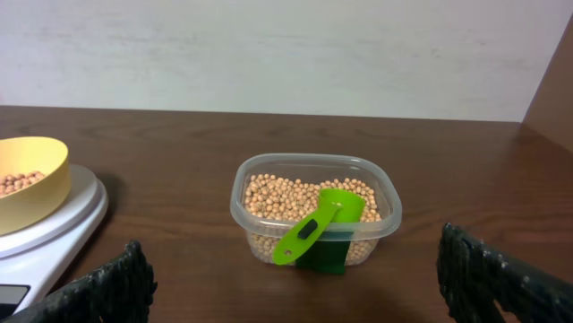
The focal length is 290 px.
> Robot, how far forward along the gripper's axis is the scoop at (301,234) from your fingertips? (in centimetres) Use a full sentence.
To be level with the scoop at (301,234), the gripper must still advance 10.3 centimeters.
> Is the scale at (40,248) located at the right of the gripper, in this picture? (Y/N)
N
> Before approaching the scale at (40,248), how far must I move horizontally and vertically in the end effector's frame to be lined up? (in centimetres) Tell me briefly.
Move 22.9 centimeters left and 11.6 centimeters down.
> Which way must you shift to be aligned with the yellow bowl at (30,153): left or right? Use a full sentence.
In this image, the yellow bowl sits on the gripper's left.
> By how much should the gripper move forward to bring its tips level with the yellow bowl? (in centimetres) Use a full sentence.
Projected onto the approach axis, the distance from the fingertips to the yellow bowl comes to 22.1 centimeters.
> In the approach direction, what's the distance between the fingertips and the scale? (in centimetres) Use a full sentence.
Along the tool axis, the scale sits beyond the tool tip by 13.8 centimeters.
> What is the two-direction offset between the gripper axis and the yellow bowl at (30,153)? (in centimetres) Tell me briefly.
Move 28.4 centimeters left and 5.6 centimeters down.
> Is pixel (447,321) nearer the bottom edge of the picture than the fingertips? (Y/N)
Y.
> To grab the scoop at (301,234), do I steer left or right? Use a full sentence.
In this image, the scoop at (301,234) sits on the gripper's right.
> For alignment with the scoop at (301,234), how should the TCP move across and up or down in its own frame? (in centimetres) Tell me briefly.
You'd move 1.3 centimeters right and 7.0 centimeters down.
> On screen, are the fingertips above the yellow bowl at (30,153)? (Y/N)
N.
